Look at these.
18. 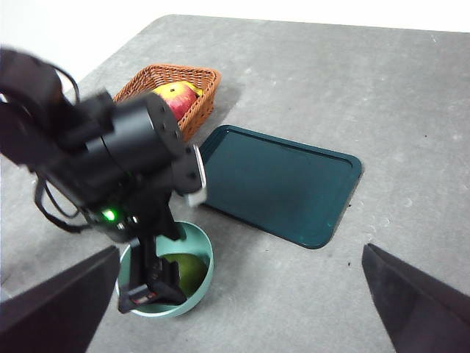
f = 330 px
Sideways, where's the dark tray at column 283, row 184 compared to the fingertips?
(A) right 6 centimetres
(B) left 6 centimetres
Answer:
(A) right 6 centimetres
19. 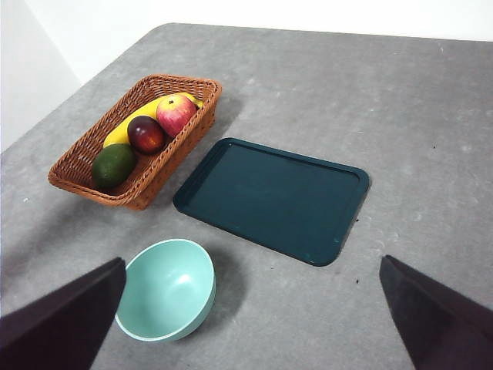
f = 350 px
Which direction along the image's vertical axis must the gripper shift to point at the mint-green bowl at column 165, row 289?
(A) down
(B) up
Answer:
(A) down
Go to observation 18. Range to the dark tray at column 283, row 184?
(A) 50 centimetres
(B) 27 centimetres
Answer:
(A) 50 centimetres
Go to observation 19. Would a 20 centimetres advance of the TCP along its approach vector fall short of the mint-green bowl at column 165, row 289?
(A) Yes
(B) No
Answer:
(A) Yes
